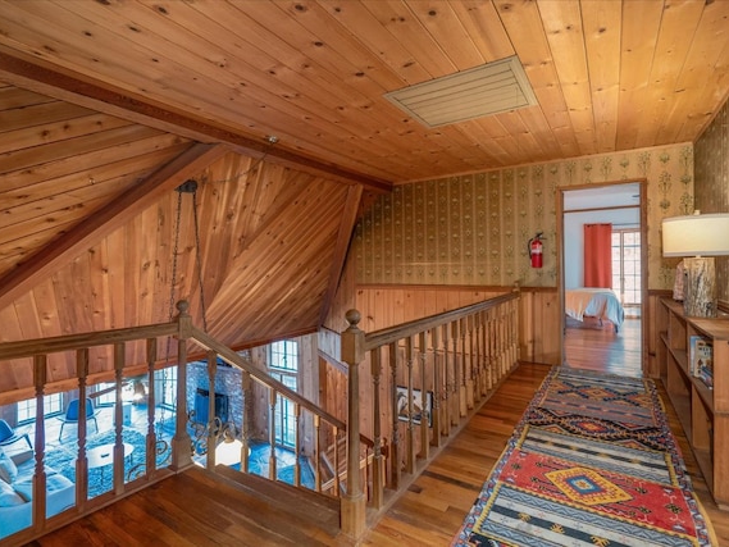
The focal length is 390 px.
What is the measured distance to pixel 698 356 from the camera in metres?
2.31

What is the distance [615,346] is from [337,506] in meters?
5.16

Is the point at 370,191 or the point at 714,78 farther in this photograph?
the point at 370,191

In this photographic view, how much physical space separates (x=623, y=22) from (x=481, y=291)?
3.35 meters

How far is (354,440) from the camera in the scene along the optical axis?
166 cm

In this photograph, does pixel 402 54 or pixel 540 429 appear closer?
pixel 402 54

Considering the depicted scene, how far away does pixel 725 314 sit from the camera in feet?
8.33

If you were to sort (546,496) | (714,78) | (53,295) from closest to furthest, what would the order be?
(546,496) < (714,78) < (53,295)

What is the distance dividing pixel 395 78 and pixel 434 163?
6.88 feet

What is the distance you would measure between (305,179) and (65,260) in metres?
2.18

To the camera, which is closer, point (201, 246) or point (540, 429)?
point (540, 429)

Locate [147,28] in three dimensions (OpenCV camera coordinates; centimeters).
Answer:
(-100, -113, 183)

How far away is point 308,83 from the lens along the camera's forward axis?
7.89 feet

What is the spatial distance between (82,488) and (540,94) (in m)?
3.43

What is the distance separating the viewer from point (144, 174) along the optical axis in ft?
10.0

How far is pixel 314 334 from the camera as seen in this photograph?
6.81 m

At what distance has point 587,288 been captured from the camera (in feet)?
24.9

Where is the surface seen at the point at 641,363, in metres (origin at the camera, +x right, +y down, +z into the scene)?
(3.15, 1.02, 4.31)

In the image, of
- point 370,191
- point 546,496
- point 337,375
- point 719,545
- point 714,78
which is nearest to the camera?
point 719,545

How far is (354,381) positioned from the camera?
1.65 metres

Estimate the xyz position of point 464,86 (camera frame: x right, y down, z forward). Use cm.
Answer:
(63, -118, 244)

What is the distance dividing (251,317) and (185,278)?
4.68 feet

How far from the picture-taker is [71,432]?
30.0 ft
